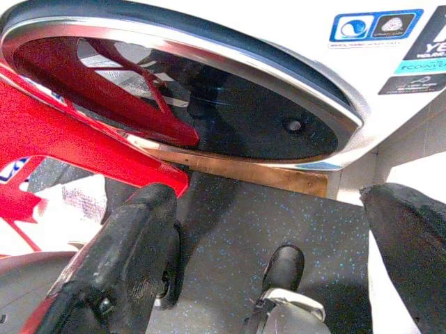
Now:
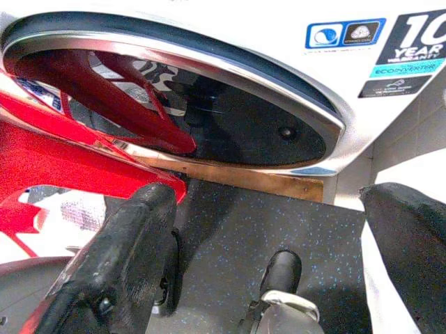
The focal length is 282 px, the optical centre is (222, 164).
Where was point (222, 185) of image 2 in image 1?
[225, 178]
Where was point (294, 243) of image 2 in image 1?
[297, 238]
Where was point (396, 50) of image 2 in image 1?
[428, 45]
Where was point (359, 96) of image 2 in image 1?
[379, 93]
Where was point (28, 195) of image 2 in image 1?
[27, 184]
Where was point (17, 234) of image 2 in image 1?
[17, 223]
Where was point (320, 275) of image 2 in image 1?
[322, 271]
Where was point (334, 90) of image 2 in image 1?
[354, 86]
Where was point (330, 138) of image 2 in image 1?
[343, 134]
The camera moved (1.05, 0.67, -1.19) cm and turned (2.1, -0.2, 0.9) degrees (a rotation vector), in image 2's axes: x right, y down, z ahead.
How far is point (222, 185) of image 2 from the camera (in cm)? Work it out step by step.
Same point in image 1: (225, 178)
Lens distortion: small
Without the rotation = (225, 178) rotated by (-2.1, 0.2, -0.9) degrees = (226, 188)
Disparity in x = 226 − 222 = 4 px, too small to triangulate
Depth by eye ≈ 66.5 cm
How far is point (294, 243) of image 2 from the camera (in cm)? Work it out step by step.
Same point in image 1: (297, 238)
Lens distortion: small
Without the rotation = (297, 238) rotated by (-2.1, 0.2, -0.9) degrees = (300, 248)
Disparity in x = 300 − 294 = 6 px, too small to triangulate
Depth by eye ≈ 60.7 cm
